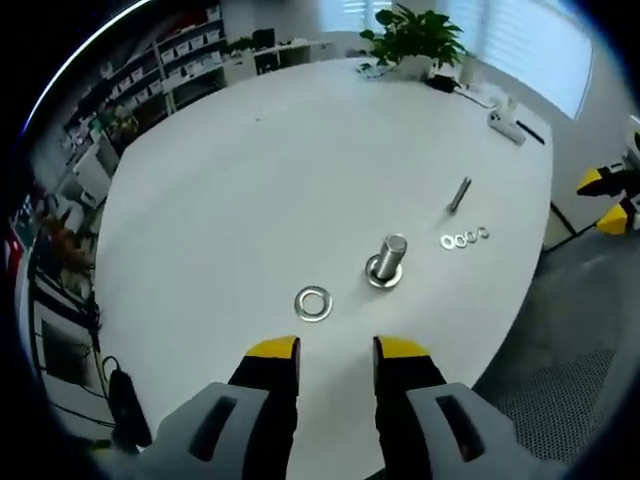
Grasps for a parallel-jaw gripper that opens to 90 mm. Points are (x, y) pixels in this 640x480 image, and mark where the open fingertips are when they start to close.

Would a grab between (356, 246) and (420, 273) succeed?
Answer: Yes

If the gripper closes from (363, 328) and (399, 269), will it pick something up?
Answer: No

